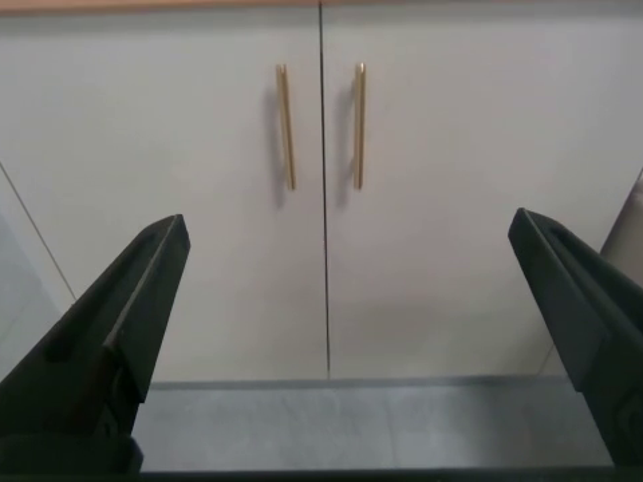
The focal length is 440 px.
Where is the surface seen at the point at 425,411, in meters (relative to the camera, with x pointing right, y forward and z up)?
(0.218, 0.896, -0.359)

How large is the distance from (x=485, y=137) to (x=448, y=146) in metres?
0.046

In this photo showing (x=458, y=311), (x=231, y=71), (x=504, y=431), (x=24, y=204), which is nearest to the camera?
(x=231, y=71)

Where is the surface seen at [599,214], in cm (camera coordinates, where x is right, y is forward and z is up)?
(39.6, 60.9, 3.7)

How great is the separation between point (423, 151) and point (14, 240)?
1.921ft

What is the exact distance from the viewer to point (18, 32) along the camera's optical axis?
0.439 metres

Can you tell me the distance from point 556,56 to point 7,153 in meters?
0.655

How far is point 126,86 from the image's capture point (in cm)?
47.8

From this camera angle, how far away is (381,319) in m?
0.749

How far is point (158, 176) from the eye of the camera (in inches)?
21.79

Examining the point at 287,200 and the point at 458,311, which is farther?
the point at 458,311

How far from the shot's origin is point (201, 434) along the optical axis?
87.2 centimetres

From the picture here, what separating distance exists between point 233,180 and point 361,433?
594 mm

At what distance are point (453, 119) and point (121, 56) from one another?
37.8 cm

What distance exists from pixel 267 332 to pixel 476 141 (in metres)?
0.468

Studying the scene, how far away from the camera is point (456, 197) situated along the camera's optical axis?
58.6 cm

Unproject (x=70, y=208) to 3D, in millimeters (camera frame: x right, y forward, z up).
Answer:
(-342, 582, 44)

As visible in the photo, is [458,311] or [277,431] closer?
[458,311]

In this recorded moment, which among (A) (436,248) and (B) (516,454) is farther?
(B) (516,454)

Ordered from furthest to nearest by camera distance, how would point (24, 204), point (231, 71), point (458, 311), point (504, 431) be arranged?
point (504, 431), point (458, 311), point (24, 204), point (231, 71)

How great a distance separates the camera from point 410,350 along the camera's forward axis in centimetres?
81.0

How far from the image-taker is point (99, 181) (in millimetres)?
556

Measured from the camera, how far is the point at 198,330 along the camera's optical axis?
75.4 centimetres
